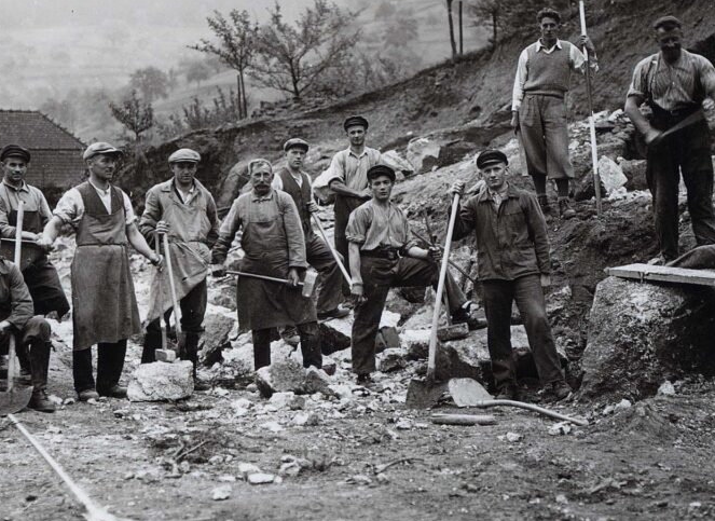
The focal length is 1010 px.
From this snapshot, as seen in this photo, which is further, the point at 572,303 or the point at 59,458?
the point at 572,303

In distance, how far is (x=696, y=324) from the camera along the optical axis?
7.07 metres

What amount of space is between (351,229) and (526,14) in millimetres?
16087

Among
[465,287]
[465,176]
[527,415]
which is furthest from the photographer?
[465,176]

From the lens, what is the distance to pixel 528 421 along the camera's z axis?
6.64 metres

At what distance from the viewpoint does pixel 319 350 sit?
28.6 feet

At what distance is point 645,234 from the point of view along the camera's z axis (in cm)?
921

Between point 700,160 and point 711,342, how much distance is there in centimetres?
136

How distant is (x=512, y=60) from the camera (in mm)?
19792

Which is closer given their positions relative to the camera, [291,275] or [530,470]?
[530,470]

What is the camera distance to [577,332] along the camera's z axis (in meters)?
8.67

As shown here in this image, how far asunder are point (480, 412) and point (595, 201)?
12.8ft

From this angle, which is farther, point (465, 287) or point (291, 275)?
point (465, 287)

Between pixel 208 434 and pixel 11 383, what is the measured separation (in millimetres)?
1863

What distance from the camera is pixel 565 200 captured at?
33.5ft

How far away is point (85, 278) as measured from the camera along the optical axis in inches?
314

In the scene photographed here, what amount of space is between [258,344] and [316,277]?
2.81 ft

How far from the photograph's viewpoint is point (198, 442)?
6123mm

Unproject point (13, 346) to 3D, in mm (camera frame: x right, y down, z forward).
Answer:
(-2554, 640, 7452)

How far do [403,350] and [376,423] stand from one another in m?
2.07

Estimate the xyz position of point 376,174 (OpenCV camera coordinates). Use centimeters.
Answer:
(16, -71, 828)

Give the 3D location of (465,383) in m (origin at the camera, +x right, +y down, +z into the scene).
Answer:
(0.78, 0.89, 7.33)

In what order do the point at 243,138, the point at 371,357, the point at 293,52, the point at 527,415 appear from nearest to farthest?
1. the point at 527,415
2. the point at 371,357
3. the point at 243,138
4. the point at 293,52
